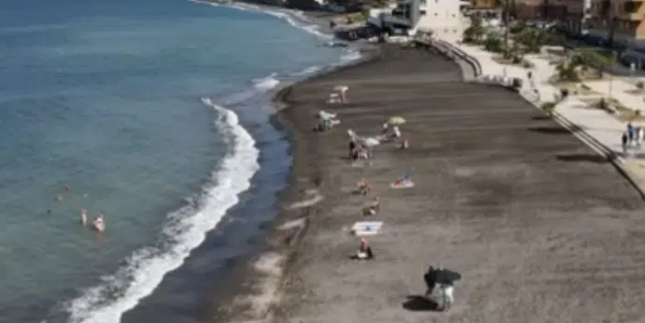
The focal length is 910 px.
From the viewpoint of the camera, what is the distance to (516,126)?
55677 mm

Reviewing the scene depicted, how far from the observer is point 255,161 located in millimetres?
50209

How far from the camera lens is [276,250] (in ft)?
111

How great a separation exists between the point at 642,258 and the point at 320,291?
10.3 m

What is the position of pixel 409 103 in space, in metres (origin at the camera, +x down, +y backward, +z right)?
(-4.35, -68.90, 6.49)

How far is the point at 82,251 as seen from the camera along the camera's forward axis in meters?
34.0

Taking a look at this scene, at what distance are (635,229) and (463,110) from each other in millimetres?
31977

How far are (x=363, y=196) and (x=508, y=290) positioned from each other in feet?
44.2

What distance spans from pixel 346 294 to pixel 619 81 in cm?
5352

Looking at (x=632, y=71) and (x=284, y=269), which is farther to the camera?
(x=632, y=71)

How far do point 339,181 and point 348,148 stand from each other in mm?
8018

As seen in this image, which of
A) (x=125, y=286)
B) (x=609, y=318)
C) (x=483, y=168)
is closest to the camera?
(x=609, y=318)

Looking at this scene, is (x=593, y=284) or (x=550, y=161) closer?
(x=593, y=284)

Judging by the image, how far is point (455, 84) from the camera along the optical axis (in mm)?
80146

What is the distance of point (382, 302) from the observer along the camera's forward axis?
2709 cm

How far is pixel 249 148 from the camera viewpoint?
54.3 meters

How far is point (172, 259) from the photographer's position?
33.1m

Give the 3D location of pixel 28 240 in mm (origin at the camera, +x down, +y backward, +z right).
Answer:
(3074, -35044, -11401)

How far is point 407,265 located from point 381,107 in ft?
124

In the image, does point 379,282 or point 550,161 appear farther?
point 550,161

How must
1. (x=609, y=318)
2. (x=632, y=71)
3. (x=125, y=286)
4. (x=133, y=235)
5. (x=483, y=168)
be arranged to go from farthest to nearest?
(x=632, y=71) → (x=483, y=168) → (x=133, y=235) → (x=125, y=286) → (x=609, y=318)

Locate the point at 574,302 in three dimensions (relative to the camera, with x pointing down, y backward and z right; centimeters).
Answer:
(394, -2607, 705)

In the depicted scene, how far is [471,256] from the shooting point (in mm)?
30755
